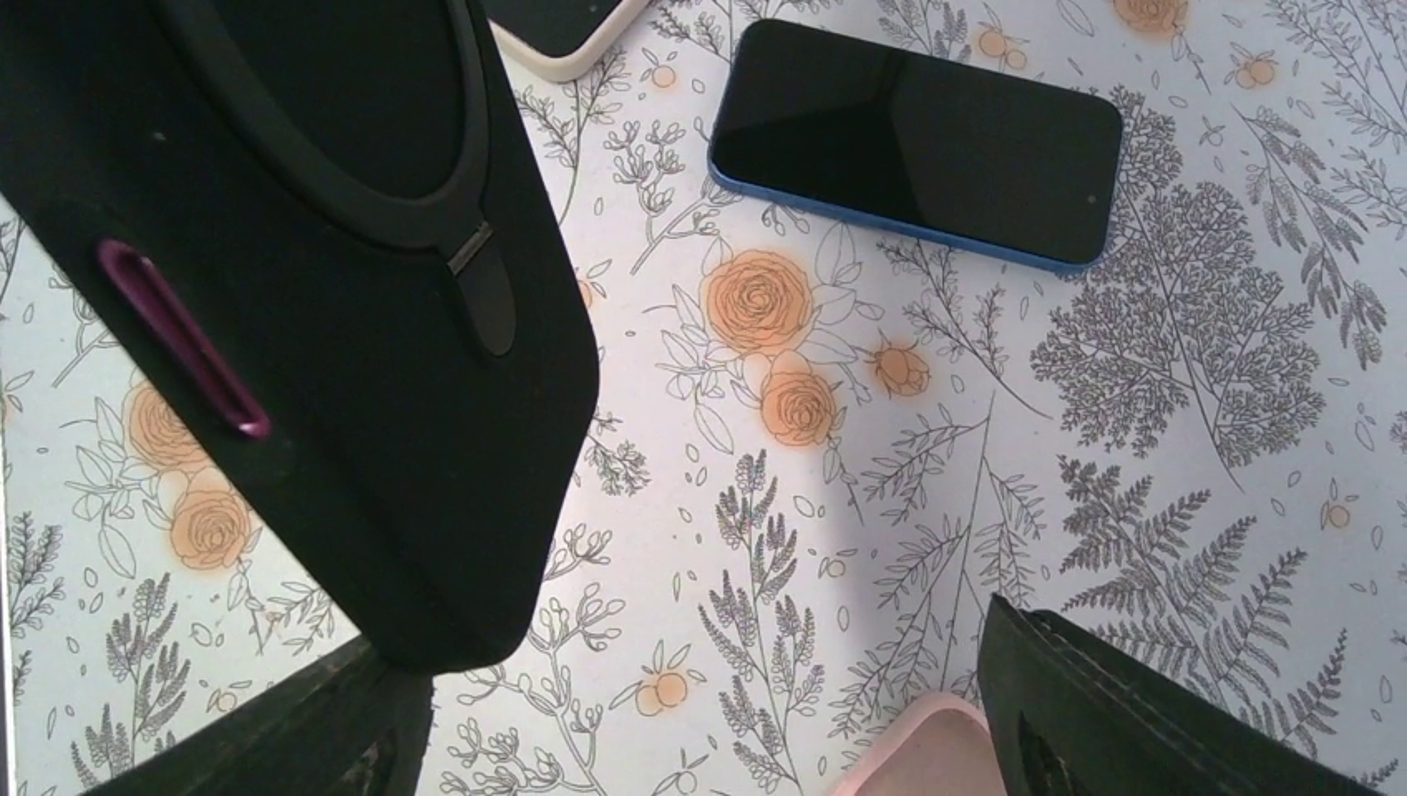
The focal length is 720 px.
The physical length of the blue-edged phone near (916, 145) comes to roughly 14.6 centimeters.
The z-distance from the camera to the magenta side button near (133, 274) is 5.6 centimeters.
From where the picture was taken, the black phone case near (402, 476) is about 7.5 centimeters away.
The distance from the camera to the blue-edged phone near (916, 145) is 26.0 centimeters.
